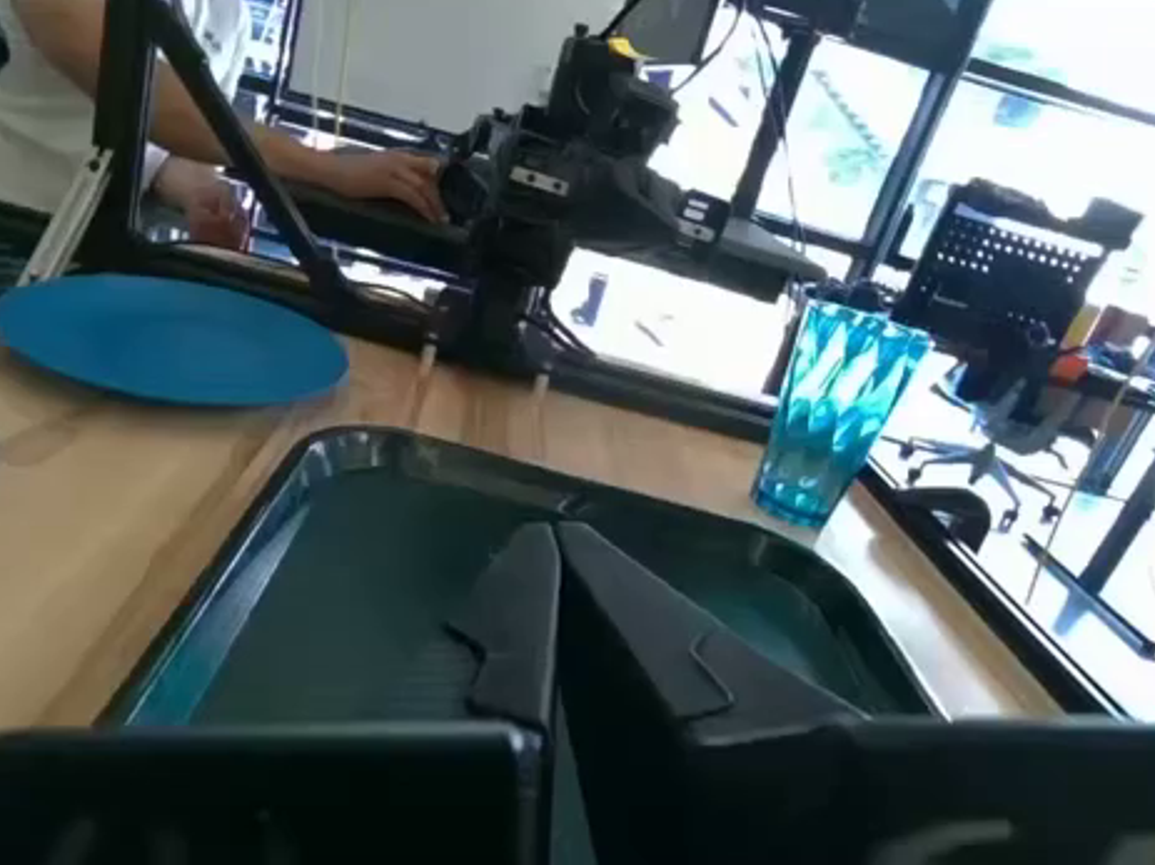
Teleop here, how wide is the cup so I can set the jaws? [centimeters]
It measures about 7.3cm.
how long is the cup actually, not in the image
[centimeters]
About 16.9cm.
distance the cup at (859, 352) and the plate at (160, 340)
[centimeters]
Around 50.5cm.
